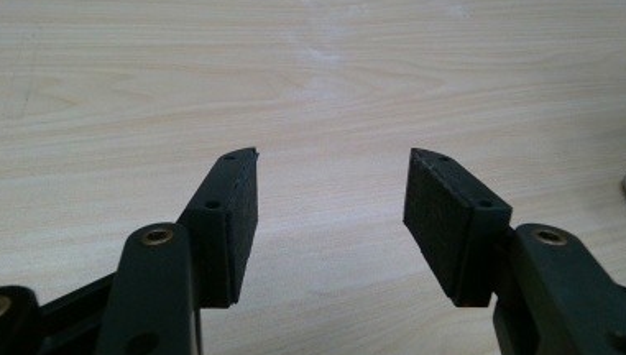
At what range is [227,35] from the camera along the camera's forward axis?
0.26 metres

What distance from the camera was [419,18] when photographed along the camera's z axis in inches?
12.53

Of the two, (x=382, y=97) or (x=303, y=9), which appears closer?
(x=382, y=97)

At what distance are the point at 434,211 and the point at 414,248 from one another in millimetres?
88

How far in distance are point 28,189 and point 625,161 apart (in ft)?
1.17

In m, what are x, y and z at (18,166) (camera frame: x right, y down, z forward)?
(-0.141, -0.005, 0.168)

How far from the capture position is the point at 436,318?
157 millimetres

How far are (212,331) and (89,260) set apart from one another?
2.39 inches

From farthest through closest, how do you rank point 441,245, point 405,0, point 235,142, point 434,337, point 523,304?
point 405,0 > point 235,142 > point 434,337 > point 441,245 > point 523,304

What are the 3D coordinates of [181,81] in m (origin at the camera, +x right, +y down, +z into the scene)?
(-0.082, -0.060, 0.221)

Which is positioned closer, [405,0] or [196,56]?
[196,56]

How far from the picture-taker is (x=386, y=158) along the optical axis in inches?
8.26

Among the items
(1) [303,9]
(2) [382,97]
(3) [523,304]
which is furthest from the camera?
(1) [303,9]

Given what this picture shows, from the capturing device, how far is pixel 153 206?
16.8 centimetres

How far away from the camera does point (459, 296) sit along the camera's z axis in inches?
3.37

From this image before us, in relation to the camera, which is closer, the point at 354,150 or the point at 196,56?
the point at 354,150

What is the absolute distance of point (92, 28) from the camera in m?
0.24

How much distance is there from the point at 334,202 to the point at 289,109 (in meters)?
0.07

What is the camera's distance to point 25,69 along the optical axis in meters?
0.21

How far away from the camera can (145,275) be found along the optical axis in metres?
0.06

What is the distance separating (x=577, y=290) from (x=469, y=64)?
26.5cm

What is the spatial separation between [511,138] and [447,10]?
0.541 ft

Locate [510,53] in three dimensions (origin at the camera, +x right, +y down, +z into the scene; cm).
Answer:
(17.1, -10.8, 30.9)
